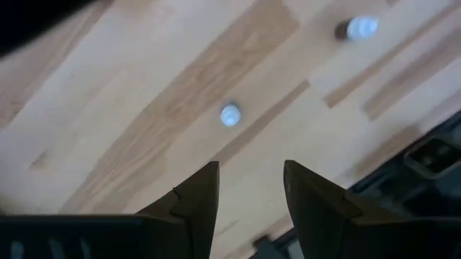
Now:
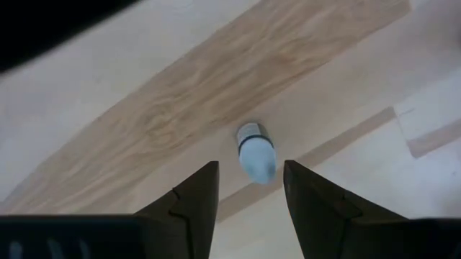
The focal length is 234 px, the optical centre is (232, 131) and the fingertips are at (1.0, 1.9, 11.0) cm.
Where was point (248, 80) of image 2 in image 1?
[221, 78]
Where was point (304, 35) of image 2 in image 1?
[246, 48]
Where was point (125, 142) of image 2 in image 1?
[158, 123]
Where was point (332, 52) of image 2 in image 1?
[264, 55]
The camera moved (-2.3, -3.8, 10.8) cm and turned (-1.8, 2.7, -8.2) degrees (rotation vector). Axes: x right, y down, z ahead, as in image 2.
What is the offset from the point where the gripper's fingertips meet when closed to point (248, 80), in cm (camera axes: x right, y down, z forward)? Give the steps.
In image 1: (221, 78)
Lens distortion: small
With the camera's turn undone = (221, 78) rotated by (1.8, -2.7, 8.2) degrees = (218, 68)
Parallax in x = 218 - 248 = -30 px
Pixels from centre = 218 - 232 = -14 px
Depth = (focal length · move right - pixels from centre · move ahead) / parallax = (234 · (-2.3) - (-14) · 10.8) / (-30) = (-538.2 - (-151.2)) / (-30) = -387 / (-30) = 12.9 cm
Right of the camera = (x - centre x) · depth / focal length = (248 - 232) · 12.9 / 234 = 0.9 cm
Down from the camera = (y - centre y) · depth / focal length = (80 - 131) · 12.9 / 234 = -2.8 cm
From the fingertips = (right, down, depth) - fingertips = (0.9, -2.8, 12.9) - (1.0, 1.9, 11.0) = (-0.1, -4.7, 1.9) cm
Is that point where the fingertips would close? no
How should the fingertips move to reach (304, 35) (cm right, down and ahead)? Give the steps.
In image 1: (246, 48)
Lens distortion: small
With the camera's turn undone = (246, 48) rotated by (1.8, -2.7, 8.2) degrees = (247, 42)
Parallax in x = 247 - 304 = -57 px
Pixels from centre = 247 - 232 = 15 px
Depth = (focal length · move right - pixels from centre · move ahead) / parallax = (234 · (-2.3) - 15 · 10.8) / (-57) = (-538.2 - 162) / (-57) = -700.2 / (-57) = 12.3 cm
Right of the camera = (x - centre x) · depth / focal length = (304 - 232) · 12.3 / 234 = 3.8 cm
Down from the camera = (y - centre y) · depth / focal length = (35 - 131) · 12.3 / 234 = -5.0 cm
From the fingertips = (right, down, depth) - fingertips = (3.8, -5.0, 12.3) - (1.0, 1.9, 11.0) = (2.8, -6.9, 1.3) cm
Is that point where the fingertips would close? no
